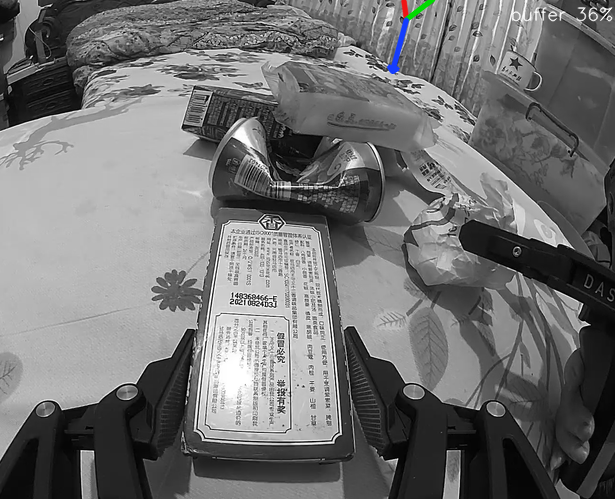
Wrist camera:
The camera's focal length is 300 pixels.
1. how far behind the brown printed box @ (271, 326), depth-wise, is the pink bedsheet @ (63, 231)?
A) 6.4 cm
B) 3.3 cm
B) 3.3 cm
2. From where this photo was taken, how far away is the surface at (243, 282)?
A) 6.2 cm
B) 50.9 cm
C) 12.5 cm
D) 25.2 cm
C) 12.5 cm
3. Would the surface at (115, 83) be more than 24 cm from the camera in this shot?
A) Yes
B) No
A) Yes
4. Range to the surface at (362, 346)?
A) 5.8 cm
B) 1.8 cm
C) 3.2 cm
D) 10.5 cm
D) 10.5 cm
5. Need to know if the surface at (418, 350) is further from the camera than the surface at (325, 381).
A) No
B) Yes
B) Yes
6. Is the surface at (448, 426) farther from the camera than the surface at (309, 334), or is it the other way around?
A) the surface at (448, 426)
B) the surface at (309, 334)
B) the surface at (309, 334)
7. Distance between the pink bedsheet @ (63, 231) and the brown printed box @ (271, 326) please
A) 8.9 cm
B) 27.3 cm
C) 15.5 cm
C) 15.5 cm
